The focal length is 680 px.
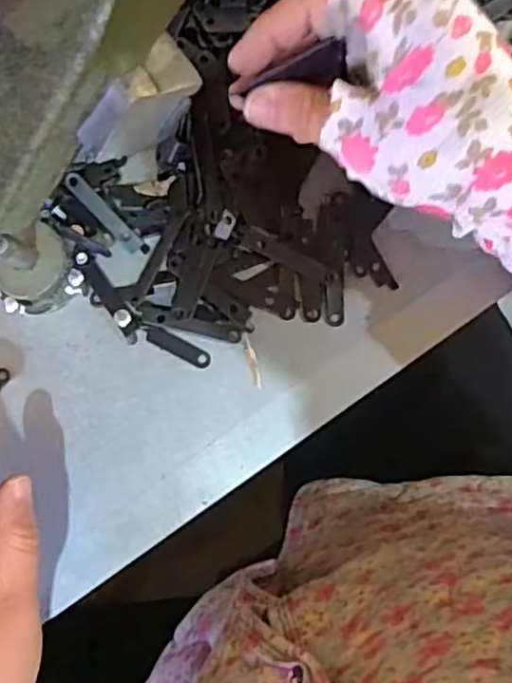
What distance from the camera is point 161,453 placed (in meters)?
0.336

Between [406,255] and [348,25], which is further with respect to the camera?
[406,255]

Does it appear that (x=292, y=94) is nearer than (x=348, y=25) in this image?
No

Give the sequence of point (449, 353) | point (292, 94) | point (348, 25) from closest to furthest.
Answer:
1. point (348, 25)
2. point (292, 94)
3. point (449, 353)

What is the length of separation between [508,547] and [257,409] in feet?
0.407

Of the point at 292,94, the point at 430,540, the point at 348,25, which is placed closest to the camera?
the point at 348,25

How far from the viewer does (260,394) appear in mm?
339

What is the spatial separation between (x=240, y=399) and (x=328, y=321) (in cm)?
5.8

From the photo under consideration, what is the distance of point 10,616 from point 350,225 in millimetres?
233

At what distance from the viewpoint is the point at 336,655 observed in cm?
28.4

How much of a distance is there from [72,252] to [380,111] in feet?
0.529

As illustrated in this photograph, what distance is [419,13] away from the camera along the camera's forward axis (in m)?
0.246

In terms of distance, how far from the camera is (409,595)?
289 mm

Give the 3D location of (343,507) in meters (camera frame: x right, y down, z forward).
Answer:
(0.055, 0.109, 0.452)

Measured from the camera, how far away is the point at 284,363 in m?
0.339

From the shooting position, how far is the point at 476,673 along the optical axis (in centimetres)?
23.8

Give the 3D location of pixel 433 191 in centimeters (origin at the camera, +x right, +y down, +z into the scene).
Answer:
(6.5, -5.6, 26.5)

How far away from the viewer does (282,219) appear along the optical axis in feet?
1.097

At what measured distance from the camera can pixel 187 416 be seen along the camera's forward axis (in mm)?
337

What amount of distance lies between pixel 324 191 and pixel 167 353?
4.36 inches

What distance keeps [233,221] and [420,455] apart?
0.246m

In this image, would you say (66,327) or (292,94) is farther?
(66,327)

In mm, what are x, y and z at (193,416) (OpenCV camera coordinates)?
(-33, 38, 337)
